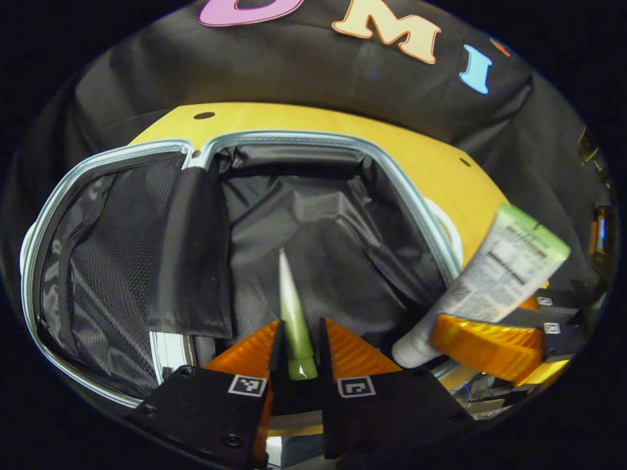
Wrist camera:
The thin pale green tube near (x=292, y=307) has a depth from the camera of 152 mm.
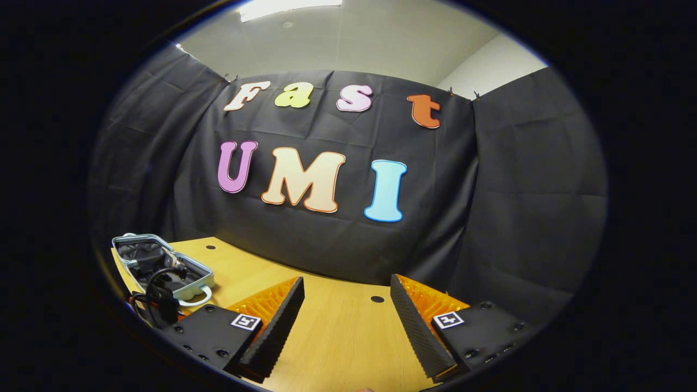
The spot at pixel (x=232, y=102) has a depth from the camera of 807 mm.
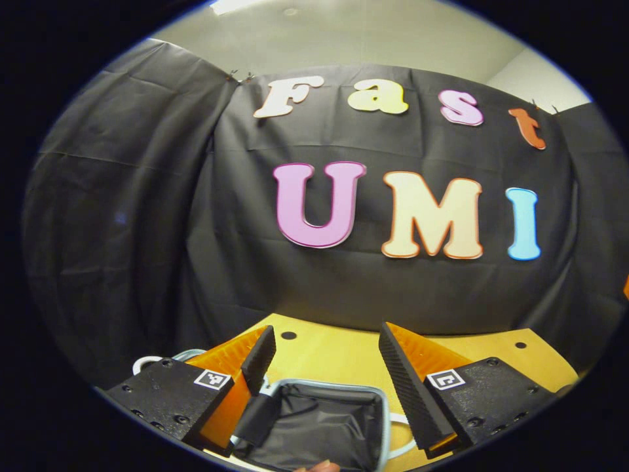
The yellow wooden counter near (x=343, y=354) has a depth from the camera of 495 mm.
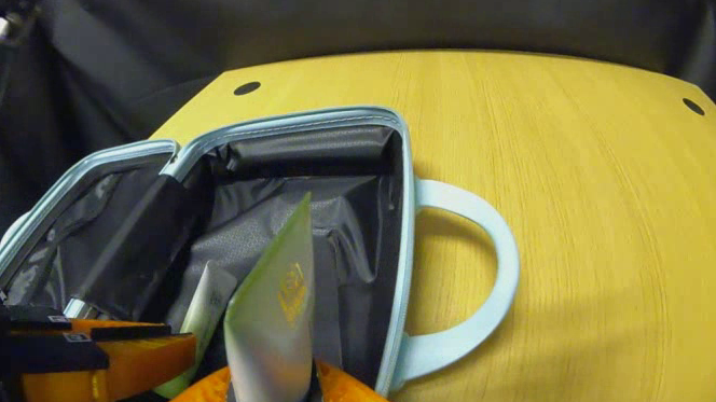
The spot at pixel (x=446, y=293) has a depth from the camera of 272 mm.
